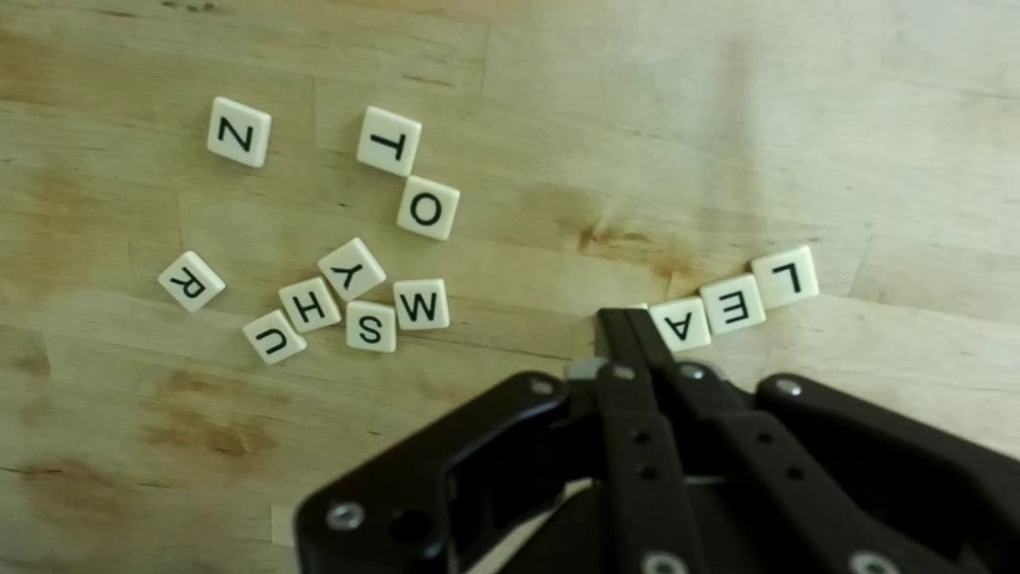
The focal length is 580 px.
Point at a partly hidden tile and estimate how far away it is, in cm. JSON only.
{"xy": [271, 333], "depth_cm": 22.7}
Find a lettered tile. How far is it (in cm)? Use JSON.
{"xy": [189, 280], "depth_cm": 22.2}
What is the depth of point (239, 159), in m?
0.202
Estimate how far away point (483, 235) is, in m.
0.208
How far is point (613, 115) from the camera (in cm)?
18.9
